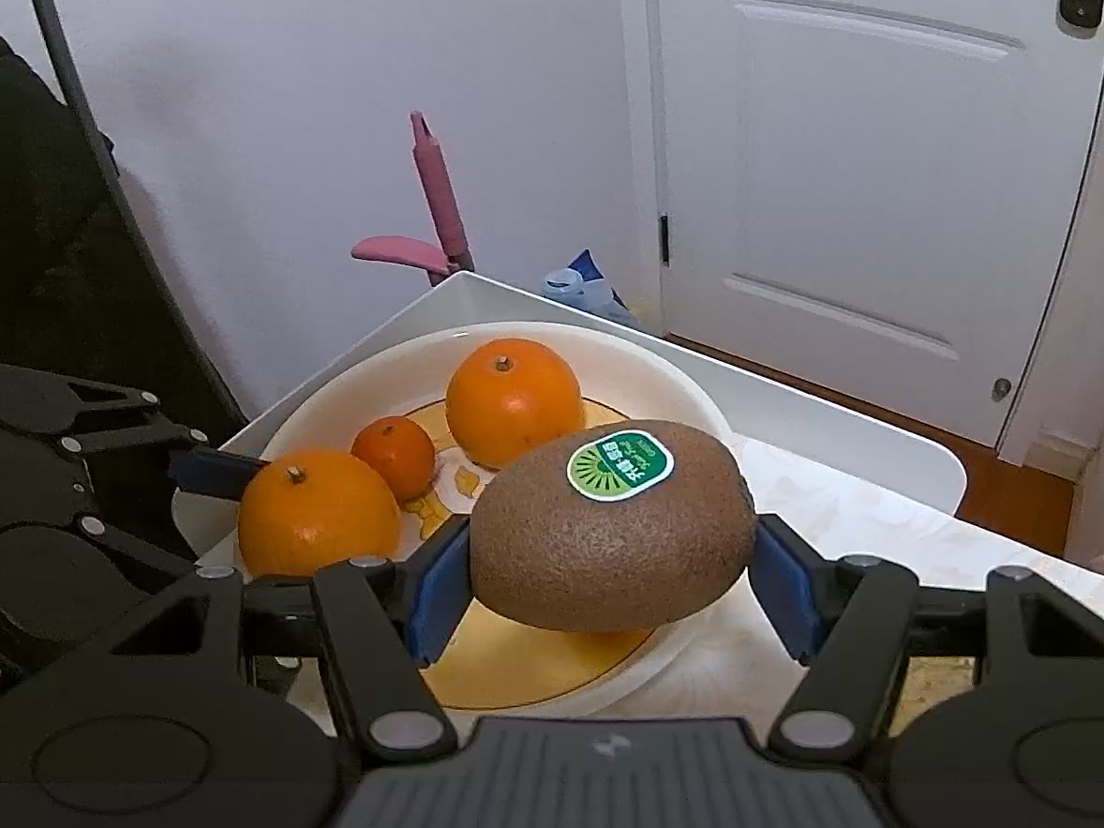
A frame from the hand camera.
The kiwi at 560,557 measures 5.4 cm across.
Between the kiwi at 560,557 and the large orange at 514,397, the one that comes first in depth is the kiwi.
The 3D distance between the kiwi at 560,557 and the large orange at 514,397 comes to 17.0 cm.
